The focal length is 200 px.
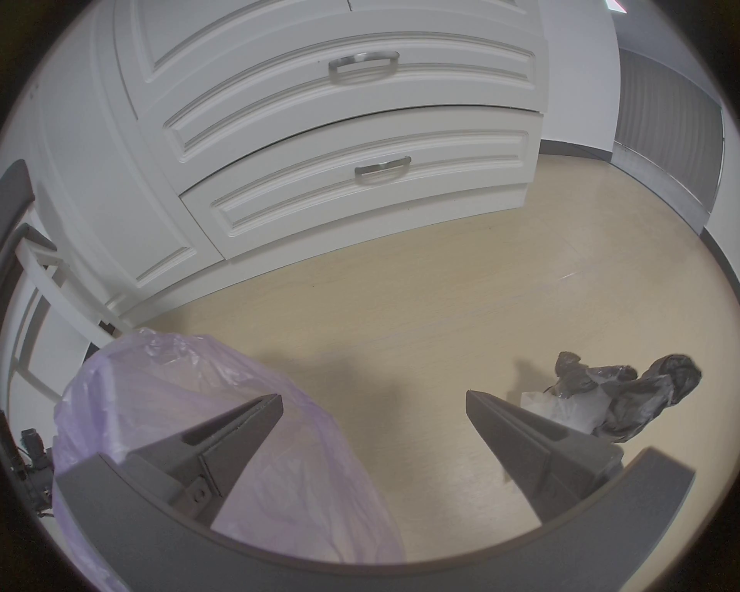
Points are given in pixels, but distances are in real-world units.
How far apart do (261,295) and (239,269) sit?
0.10m

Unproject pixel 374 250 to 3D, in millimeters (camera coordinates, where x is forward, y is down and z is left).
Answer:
(448, -106, -9)

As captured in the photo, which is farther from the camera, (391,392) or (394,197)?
(394,197)

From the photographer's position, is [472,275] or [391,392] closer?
[391,392]

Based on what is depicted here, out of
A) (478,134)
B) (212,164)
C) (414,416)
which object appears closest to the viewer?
(414,416)

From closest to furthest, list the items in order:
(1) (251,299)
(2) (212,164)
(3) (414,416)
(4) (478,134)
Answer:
(3) (414,416) → (2) (212,164) → (4) (478,134) → (1) (251,299)

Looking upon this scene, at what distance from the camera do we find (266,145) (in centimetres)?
26.5

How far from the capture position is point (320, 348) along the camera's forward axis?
1.044ft

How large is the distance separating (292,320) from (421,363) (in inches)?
9.74

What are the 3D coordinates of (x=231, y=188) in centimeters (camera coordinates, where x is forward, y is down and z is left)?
(30.3, -20.6, 26.5)

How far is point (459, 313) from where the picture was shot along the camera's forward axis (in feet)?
1.01

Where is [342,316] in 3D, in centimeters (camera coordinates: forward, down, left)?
(35.0, 3.5, 4.8)

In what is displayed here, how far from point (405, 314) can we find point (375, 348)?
75 mm

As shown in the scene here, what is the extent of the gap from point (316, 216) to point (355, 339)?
0.861ft

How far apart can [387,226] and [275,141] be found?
29.1 centimetres

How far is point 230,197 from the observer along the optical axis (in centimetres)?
31.5

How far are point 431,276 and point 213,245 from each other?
0.48 metres

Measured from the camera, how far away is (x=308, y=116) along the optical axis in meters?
0.24

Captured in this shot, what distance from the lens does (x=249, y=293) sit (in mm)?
446

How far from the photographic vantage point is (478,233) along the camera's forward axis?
1.379 feet

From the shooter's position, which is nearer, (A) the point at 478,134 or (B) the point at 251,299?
(A) the point at 478,134

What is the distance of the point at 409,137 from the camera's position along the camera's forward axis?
301 millimetres

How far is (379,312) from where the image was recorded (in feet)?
1.11
